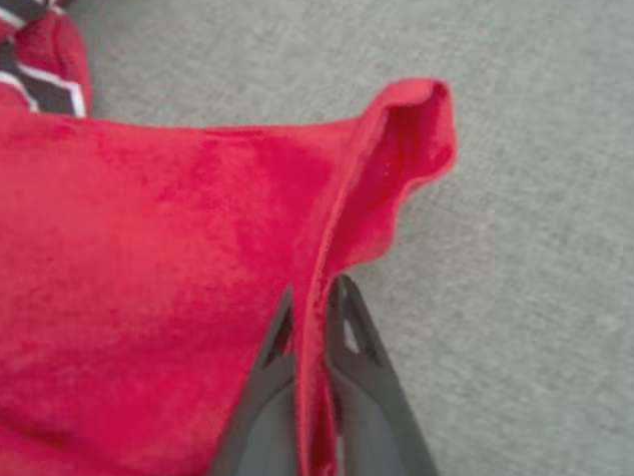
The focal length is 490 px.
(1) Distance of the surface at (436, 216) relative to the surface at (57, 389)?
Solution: 0.097 m
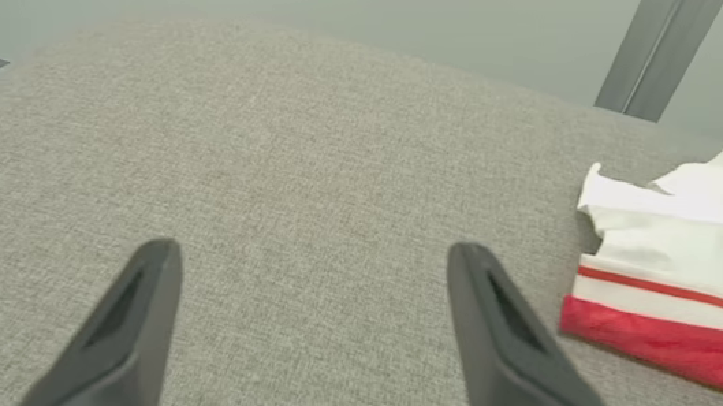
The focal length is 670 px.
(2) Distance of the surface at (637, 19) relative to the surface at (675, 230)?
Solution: 0.513 m
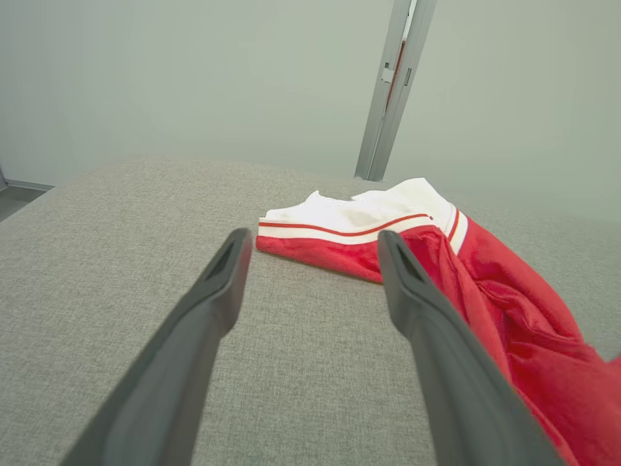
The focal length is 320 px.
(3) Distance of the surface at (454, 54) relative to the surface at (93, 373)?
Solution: 0.761 m
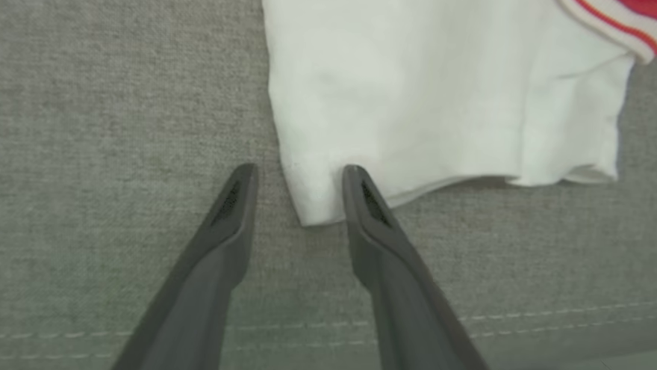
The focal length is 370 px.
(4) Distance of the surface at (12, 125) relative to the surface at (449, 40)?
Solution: 0.122 m
